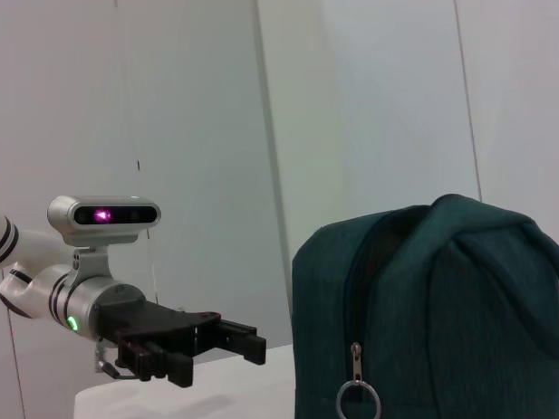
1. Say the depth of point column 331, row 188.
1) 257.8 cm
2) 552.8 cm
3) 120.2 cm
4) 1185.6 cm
3) 120.2 cm
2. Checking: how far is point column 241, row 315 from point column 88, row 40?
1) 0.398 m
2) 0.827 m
2) 0.827 m
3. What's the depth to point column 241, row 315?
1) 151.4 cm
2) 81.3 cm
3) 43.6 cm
1) 151.4 cm
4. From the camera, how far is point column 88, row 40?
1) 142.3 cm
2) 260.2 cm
1) 142.3 cm
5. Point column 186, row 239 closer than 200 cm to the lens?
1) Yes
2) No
1) Yes
